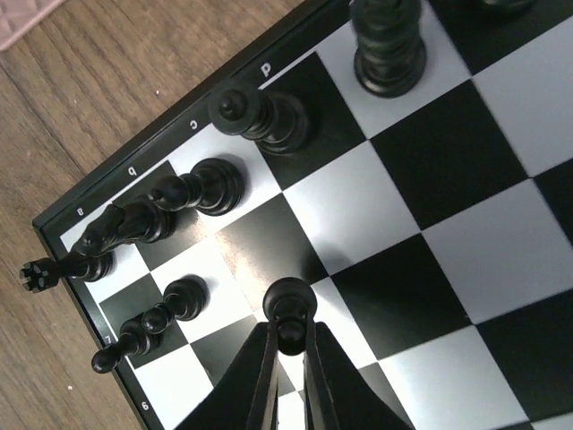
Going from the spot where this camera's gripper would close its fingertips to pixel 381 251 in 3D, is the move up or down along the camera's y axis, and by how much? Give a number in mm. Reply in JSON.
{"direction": "up", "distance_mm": 23}

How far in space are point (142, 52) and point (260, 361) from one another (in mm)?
132

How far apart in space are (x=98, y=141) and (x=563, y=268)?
17.7 centimetres

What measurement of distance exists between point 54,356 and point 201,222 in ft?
0.42

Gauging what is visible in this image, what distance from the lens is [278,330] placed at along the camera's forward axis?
89mm

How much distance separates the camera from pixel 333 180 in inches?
4.32

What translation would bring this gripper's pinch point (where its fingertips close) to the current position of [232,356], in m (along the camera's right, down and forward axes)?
(-0.021, 0.018, 0.035)

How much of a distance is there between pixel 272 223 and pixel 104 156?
90mm

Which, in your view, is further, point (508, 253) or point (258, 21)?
point (258, 21)

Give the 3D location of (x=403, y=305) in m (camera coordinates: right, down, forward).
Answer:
(0.037, 0.028, 0.108)

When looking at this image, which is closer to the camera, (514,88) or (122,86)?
(514,88)

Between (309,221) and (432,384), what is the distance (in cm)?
6.4

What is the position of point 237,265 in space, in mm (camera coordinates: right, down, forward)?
(-17, 18, 124)

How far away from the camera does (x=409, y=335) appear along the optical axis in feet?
0.36

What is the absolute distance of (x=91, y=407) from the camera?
0.588ft

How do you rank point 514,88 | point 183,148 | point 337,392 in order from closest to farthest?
point 337,392, point 514,88, point 183,148

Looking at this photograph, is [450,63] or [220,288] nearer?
[450,63]

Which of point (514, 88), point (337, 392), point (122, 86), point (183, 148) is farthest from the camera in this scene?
point (122, 86)

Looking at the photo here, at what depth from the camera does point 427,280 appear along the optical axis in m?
0.10

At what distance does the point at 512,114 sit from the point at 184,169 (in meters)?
0.10

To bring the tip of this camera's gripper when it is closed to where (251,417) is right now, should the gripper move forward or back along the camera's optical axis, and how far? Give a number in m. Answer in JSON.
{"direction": "back", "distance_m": 0.043}

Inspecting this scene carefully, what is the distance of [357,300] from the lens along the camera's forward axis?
0.11 metres

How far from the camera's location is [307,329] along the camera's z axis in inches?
3.40

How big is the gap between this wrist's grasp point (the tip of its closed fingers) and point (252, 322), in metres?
0.03

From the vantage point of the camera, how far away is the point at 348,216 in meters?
0.11

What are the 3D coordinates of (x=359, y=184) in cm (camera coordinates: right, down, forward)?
(2.3, -0.9, 10.7)

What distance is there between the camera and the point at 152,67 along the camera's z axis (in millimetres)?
142
